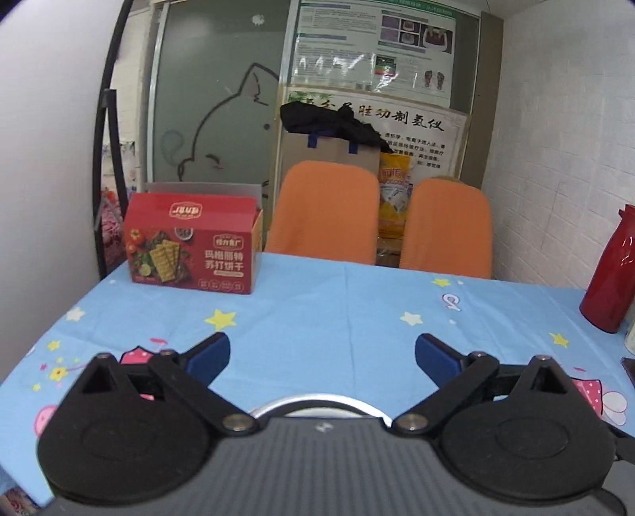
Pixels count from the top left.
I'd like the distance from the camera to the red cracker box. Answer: 425 millimetres
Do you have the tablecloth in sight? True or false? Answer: true
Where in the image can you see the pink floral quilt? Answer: not in this picture
